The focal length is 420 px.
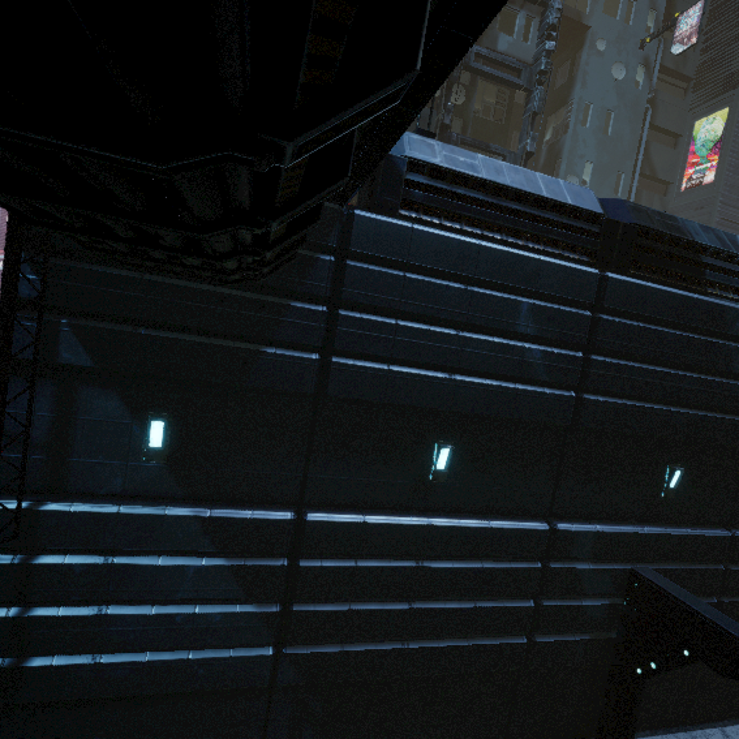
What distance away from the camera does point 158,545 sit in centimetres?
756

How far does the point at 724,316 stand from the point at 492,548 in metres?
8.24

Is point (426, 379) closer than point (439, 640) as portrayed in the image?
Yes

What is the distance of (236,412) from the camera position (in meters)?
7.88

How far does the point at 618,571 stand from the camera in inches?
415

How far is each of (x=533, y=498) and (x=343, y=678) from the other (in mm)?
5735

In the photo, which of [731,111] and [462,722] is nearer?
[462,722]

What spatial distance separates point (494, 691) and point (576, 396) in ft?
24.4

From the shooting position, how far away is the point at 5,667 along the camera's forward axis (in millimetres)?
7123

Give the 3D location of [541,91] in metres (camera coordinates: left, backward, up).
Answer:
(-8.20, -19.89, 13.23)

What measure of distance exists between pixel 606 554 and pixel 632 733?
437cm

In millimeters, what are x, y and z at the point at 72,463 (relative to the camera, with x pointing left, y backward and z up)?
(5177, -7244, -1634)

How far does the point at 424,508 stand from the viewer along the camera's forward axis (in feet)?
30.0

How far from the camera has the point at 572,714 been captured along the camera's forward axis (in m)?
10.9

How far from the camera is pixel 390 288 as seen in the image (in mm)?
8179

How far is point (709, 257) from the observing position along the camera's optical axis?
10.9 metres

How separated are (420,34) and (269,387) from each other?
6627 millimetres

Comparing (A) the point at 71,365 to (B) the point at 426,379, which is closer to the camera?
(A) the point at 71,365

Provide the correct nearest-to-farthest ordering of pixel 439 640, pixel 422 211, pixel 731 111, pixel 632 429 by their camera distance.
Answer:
pixel 422 211, pixel 439 640, pixel 632 429, pixel 731 111

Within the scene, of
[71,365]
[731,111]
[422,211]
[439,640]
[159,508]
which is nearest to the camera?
[71,365]

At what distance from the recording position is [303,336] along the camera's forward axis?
784 cm

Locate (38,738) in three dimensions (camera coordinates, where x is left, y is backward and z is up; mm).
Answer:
(6034, -7584, -6722)

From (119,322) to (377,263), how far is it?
4.79m
